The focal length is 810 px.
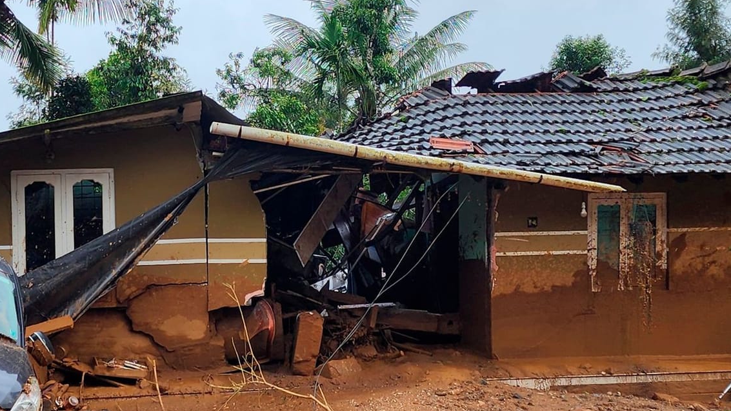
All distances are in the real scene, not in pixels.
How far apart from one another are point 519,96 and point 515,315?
3.97 m

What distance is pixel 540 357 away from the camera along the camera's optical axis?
35.7 feet

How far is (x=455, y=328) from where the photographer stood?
11369mm

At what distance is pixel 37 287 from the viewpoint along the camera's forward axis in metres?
8.32

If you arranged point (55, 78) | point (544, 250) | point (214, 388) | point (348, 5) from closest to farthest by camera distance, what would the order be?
1. point (214, 388)
2. point (544, 250)
3. point (55, 78)
4. point (348, 5)

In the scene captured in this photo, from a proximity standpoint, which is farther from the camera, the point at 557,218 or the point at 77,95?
the point at 77,95

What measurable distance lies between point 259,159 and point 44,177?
272 centimetres

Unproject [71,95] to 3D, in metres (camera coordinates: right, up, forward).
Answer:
(-6.65, 2.49, 17.65)

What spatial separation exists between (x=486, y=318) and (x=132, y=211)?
4767mm

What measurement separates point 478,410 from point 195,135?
465cm

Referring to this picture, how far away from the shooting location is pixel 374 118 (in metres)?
12.6

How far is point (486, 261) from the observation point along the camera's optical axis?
10769mm

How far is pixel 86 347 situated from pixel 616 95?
9.04 metres

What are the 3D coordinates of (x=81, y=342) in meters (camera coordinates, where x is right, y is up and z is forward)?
(-3.35, -1.62, 9.26)

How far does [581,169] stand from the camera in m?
10.5

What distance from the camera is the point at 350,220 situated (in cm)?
1143

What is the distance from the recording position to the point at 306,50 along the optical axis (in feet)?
72.0

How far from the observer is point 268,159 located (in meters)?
9.28

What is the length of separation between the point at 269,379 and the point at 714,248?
6.36 meters

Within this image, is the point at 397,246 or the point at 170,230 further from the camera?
the point at 397,246

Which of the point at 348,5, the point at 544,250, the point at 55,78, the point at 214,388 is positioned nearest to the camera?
the point at 214,388

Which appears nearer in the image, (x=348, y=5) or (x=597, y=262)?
(x=597, y=262)

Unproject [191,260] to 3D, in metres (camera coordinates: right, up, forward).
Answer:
(-2.15, -0.68, 9.82)
